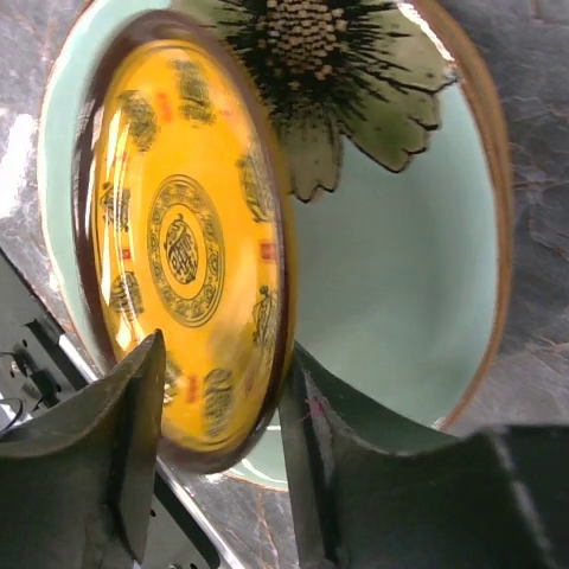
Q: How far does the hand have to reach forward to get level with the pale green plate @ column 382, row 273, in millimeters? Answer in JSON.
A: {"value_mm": 16}
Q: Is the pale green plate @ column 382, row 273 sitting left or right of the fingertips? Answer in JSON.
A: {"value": "right"}
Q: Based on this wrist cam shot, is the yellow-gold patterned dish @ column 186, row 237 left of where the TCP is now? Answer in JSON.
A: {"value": true}
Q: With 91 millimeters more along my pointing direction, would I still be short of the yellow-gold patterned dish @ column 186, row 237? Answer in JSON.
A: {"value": false}
